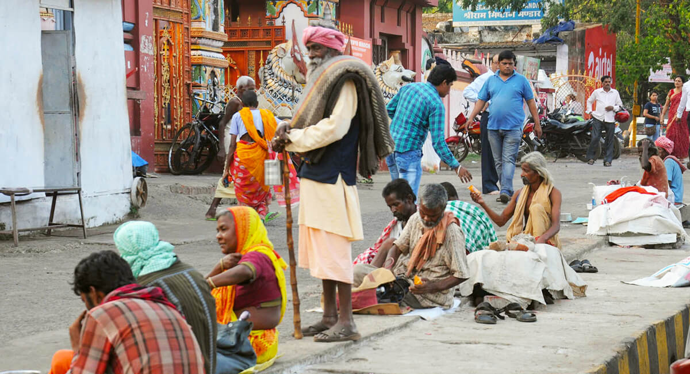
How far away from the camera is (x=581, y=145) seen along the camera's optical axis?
22484 mm

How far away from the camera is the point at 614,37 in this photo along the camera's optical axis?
42688 millimetres

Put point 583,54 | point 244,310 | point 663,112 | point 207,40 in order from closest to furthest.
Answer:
point 244,310 < point 207,40 < point 663,112 < point 583,54

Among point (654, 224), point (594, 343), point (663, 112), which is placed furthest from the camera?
point (663, 112)

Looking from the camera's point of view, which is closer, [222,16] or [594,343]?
[594,343]

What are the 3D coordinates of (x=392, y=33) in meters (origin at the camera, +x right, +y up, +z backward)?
(1.10, 3.57, -22.28)

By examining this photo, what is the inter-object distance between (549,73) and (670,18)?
9.83m

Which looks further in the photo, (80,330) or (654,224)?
(654,224)

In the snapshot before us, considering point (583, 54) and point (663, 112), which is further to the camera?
point (583, 54)

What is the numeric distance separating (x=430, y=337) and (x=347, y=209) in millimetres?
956

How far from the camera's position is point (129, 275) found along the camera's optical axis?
3.27m

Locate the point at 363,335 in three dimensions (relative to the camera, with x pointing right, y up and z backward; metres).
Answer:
(0.10, -0.80, -5.16)

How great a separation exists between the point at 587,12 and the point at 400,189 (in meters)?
36.7

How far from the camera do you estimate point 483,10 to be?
3994cm

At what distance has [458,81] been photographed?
27047 millimetres

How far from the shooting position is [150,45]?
44.0 feet

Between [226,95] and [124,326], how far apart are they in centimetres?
1333

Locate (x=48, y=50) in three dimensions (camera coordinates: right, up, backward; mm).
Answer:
(-2988, 1377, -9664)

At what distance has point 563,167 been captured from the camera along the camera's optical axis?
2003cm

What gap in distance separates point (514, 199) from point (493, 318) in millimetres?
1938

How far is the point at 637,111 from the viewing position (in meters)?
33.7

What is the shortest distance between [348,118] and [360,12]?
52.7 ft

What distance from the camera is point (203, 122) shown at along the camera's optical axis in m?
14.4
